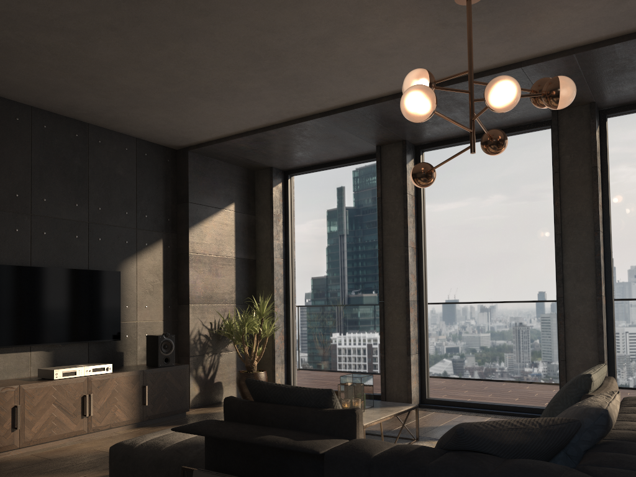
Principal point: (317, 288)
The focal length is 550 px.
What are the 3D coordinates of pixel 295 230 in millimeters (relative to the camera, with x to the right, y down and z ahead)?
(-296, -778, 7355)

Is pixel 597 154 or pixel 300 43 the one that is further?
pixel 597 154

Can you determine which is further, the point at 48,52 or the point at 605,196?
the point at 605,196

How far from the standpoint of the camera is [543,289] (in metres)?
5.58

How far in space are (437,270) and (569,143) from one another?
1861 millimetres

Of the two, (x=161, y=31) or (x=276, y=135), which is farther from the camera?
(x=276, y=135)

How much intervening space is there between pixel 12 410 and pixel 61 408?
0.42m

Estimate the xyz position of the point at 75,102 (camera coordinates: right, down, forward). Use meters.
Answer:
(-2.23, -1.71, 5.04)

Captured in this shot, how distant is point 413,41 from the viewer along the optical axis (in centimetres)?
399

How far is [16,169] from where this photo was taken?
496cm

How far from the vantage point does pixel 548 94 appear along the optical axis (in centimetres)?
320

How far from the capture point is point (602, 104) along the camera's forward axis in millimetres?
5152

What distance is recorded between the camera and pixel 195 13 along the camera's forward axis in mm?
3564

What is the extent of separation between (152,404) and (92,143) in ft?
8.96

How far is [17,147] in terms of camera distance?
16.3ft

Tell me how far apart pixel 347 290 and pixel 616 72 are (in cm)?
364

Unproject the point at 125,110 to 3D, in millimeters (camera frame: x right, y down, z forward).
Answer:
(-1846, -1708, 5266)

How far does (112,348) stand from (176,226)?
5.37 feet

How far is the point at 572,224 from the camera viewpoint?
5199 mm

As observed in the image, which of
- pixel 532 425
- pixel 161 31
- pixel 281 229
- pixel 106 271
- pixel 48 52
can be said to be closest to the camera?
pixel 532 425

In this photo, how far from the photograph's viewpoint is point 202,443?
3111 mm

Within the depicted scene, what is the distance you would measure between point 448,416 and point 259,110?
3.60 metres

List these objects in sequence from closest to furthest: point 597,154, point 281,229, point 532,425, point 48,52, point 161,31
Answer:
point 532,425 → point 161,31 → point 48,52 → point 597,154 → point 281,229
